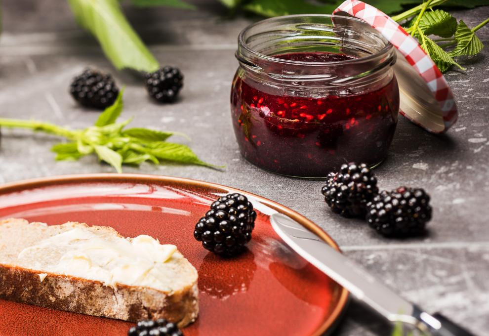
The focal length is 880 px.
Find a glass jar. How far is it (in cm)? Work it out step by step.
Pixel: (313, 95)
Edge pixels: (230, 99), (398, 89)
Apparent span = sqrt((398 - 230)^2 + (99 - 89)^2) = 168 px
Physical span ≈ 7.4 cm
Depth = focal length * physical span / apparent span = 880 * 7.4 / 168 = 38.8 cm
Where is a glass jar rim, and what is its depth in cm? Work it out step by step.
Pixel: (295, 63)
Edge pixels: (237, 39), (393, 48)
Apparent span = sqrt((393 - 237)^2 + (48 - 39)^2) = 156 px
Physical span ≈ 6.7 cm
Depth = focal length * physical span / apparent span = 880 * 6.7 / 156 = 37.8 cm
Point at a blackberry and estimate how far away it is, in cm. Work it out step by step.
Pixel: (399, 212)
Edge pixels: (366, 217), (430, 207)
Apparent span = sqrt((430 - 366)^2 + (217 - 207)^2) = 65 px
Physical span ≈ 2.5 cm
Depth = focal length * physical span / apparent span = 880 * 2.5 / 65 = 33.8 cm
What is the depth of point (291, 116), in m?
0.378
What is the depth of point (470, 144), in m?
0.388
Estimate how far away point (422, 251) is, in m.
0.331
